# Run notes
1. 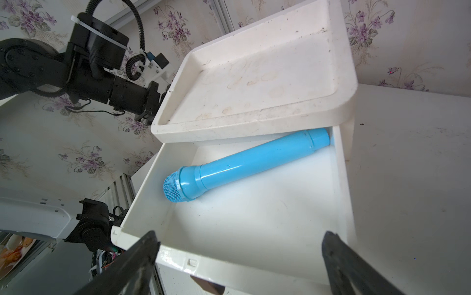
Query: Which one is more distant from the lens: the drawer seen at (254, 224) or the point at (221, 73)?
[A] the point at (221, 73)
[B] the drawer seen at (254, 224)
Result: A
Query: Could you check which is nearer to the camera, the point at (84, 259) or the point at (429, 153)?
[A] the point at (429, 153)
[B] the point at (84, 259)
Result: A
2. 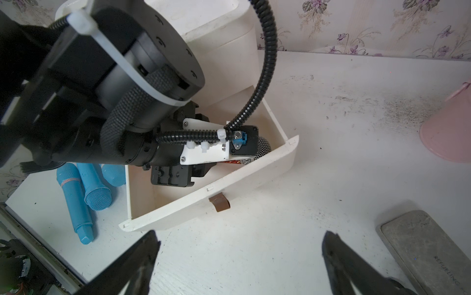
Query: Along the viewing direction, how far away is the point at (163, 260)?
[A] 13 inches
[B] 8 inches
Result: A
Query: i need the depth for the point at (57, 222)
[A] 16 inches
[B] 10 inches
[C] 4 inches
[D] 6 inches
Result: A
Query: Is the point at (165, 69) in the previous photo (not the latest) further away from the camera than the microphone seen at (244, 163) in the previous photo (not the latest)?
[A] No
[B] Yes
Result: B
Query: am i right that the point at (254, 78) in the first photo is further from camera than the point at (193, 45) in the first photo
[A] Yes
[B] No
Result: B
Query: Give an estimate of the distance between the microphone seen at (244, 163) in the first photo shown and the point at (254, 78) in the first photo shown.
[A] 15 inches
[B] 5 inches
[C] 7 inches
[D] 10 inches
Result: B
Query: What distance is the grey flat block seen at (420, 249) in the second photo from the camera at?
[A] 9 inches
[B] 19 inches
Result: A
